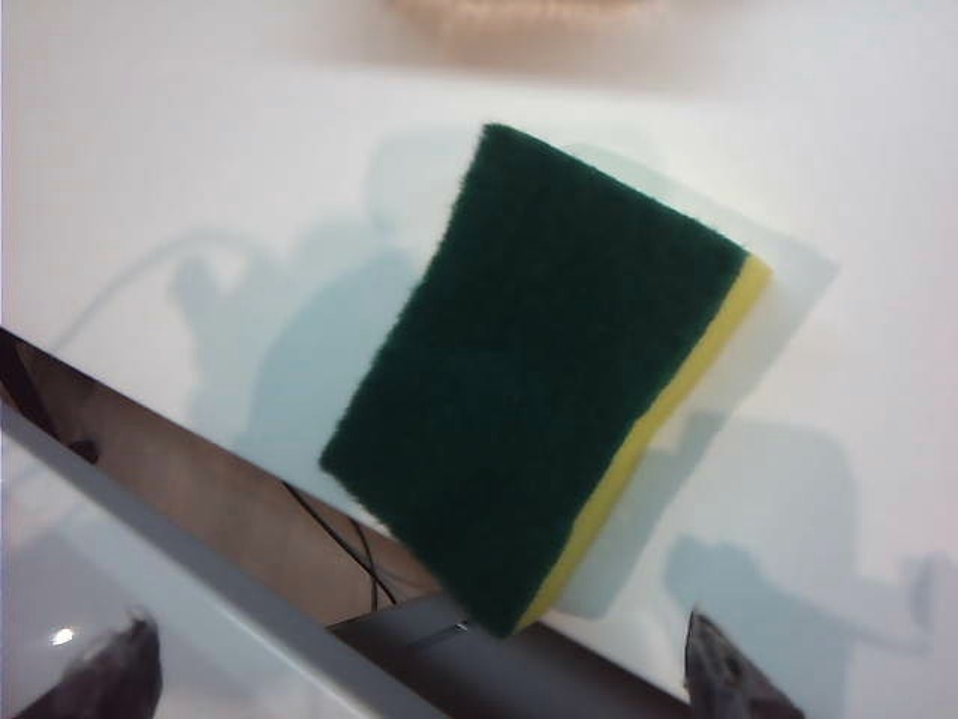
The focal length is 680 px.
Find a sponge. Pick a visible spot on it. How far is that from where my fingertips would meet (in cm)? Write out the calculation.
Where the fingertips would meet: pixel (423, 622), depth ≈ 9.6 cm
Sponge: pixel (574, 303), depth ≈ 15.2 cm
Ahead = object depth - fingertip depth = 15.2 - 9.6 = 5.6 cm
Right of the fingertips ≈ 2.8 cm
Down from the fingertips ≈ -4.9 cm
Distance = √(ahead² + right² + down²) = √(5.6² + 2.8² + (-4.9)²) = 8.0 cm
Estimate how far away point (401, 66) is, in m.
0.212
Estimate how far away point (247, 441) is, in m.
0.245
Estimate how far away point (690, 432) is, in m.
0.164
